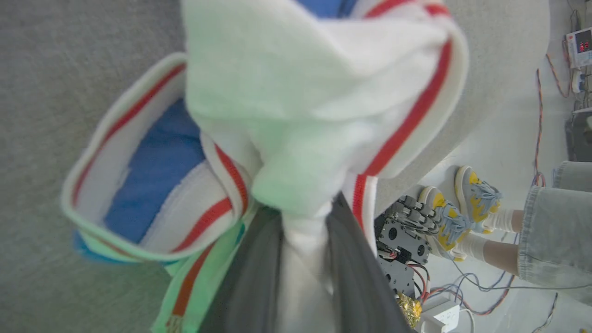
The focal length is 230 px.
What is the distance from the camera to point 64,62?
0.231ft

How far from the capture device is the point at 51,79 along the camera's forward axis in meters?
0.07

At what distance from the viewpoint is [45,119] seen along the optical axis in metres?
0.07

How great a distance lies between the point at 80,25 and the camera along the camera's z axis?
71 mm

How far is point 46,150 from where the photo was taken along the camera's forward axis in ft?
0.24
